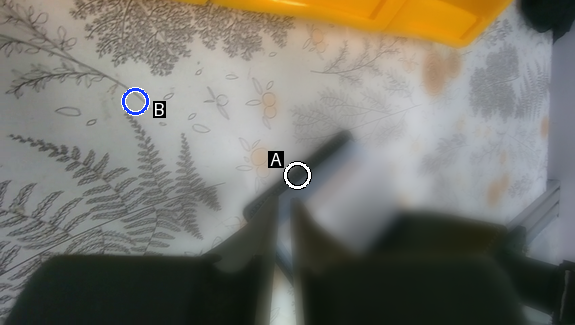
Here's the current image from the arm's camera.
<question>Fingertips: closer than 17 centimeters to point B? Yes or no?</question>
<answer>yes</answer>
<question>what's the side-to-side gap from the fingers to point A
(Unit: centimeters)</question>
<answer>right: 0.8 centimeters</answer>
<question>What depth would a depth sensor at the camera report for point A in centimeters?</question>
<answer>20.3 centimeters</answer>
